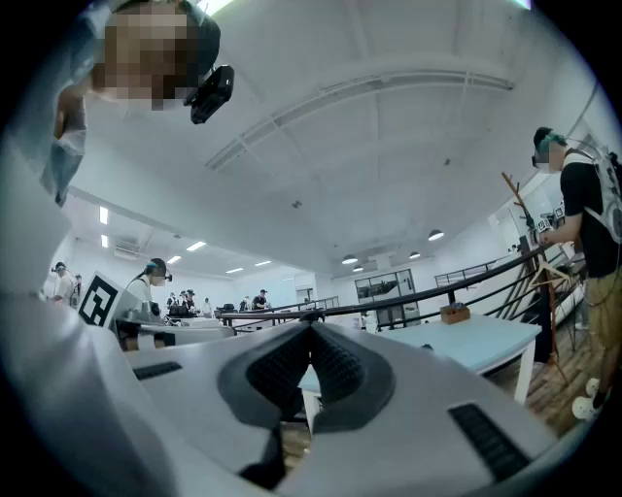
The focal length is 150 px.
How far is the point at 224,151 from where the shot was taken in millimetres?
1910

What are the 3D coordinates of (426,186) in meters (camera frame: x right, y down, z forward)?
(3.282, -1.794, 3.467)

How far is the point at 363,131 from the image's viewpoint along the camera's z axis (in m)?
2.136

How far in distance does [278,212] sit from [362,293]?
549.2cm

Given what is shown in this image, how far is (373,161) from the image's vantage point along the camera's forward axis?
2785 millimetres

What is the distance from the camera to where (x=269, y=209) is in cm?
354.6

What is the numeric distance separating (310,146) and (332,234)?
3.555 metres

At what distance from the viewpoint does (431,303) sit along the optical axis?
6.073 metres

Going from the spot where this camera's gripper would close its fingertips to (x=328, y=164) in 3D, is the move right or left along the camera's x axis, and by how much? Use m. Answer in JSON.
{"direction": "right", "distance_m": 0.315}

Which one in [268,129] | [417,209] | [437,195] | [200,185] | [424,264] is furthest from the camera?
[424,264]

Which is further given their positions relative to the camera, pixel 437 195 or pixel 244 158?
pixel 437 195

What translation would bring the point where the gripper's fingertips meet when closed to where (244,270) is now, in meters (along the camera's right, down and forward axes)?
(-3.035, 0.920, 6.007)

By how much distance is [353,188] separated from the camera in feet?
11.716

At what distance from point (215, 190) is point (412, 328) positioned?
3.461 metres

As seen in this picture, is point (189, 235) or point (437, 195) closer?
point (189, 235)

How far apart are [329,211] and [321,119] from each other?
262.0 centimetres

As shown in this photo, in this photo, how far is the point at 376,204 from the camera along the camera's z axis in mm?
4193

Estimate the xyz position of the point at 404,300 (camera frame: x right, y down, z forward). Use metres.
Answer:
(0.866, 0.493, 1.216)

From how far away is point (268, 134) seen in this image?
1.822 m

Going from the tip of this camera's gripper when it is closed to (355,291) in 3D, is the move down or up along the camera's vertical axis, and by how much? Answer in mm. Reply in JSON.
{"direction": "down", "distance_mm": 2073}

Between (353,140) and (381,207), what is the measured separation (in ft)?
8.373

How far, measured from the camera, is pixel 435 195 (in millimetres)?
3750

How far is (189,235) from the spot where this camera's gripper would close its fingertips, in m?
2.745

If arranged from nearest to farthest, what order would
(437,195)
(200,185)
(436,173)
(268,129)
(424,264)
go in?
(268,129)
(200,185)
(436,173)
(437,195)
(424,264)

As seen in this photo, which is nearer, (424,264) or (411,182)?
(411,182)

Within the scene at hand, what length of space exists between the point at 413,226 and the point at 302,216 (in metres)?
4.577

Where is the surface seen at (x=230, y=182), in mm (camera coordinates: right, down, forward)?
(-1650, -1335, 2573)
